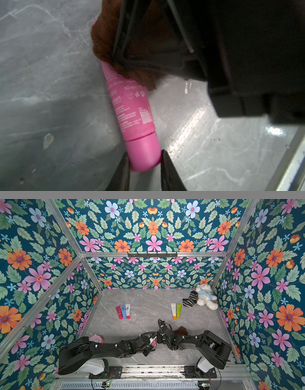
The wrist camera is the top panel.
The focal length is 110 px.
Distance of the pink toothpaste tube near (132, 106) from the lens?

Maybe 9.3 centimeters.

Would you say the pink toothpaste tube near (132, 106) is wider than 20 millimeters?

yes

